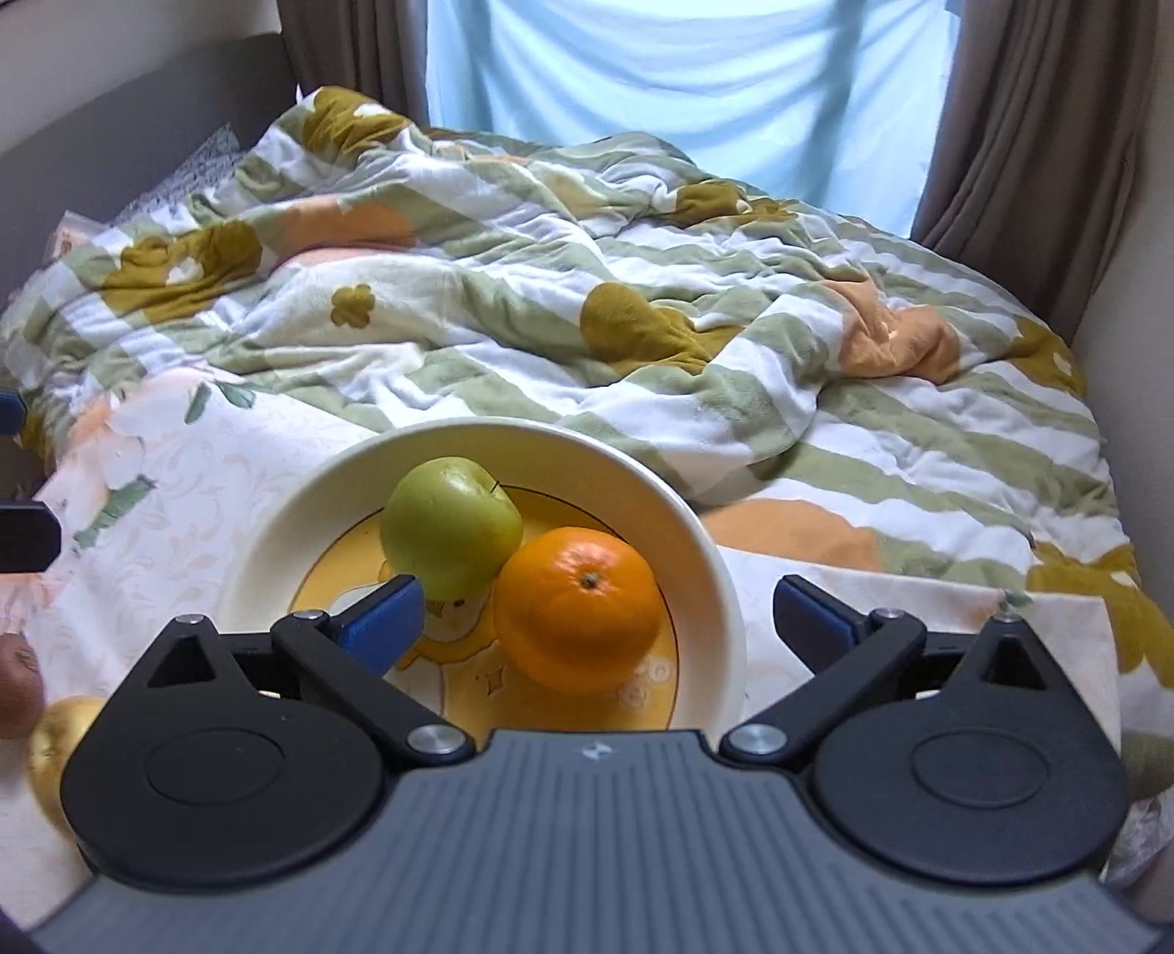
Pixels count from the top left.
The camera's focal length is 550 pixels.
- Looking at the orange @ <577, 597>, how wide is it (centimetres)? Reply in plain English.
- Width-wise, the orange @ <577, 597> comes in at 5.5cm.
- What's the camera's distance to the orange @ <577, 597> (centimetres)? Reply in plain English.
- Along the camera's viewing axis, the orange @ <577, 597> is 16.3cm out.
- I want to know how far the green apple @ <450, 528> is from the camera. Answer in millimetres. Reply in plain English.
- The camera is separated from the green apple @ <450, 528> by 186mm.
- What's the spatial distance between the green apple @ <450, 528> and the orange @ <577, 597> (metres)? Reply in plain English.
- The vector from the green apple @ <450, 528> to the orange @ <577, 597> has a length of 0.054m.
